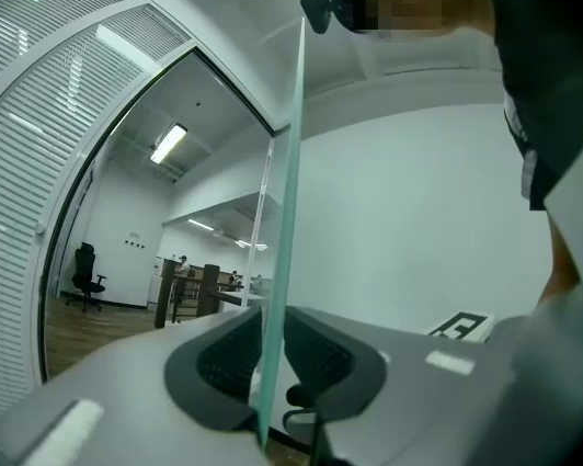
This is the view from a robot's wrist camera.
Roughly how far is point (244, 199) from point (170, 215) in the actual scene, in cm? Roughly is fine. Format: JSON
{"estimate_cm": 204}

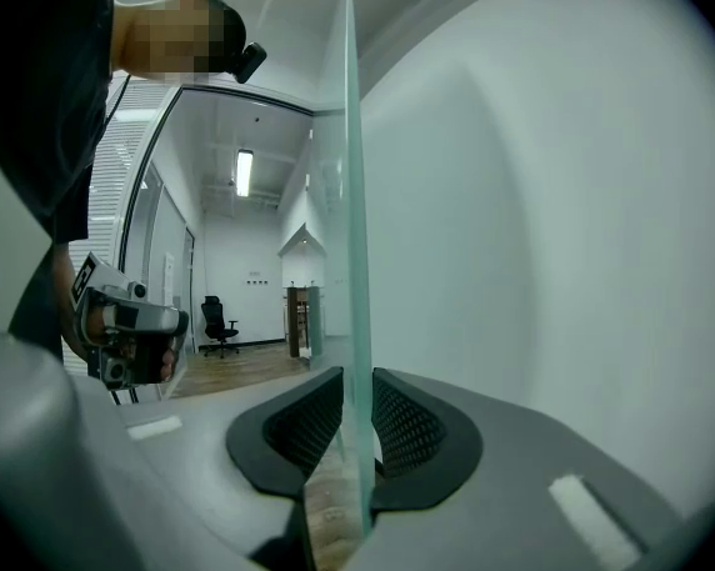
Roughly how far is point (218, 244) from point (223, 337) in the actual scene, in cm? Roughly is fine. Format: JSON
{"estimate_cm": 167}

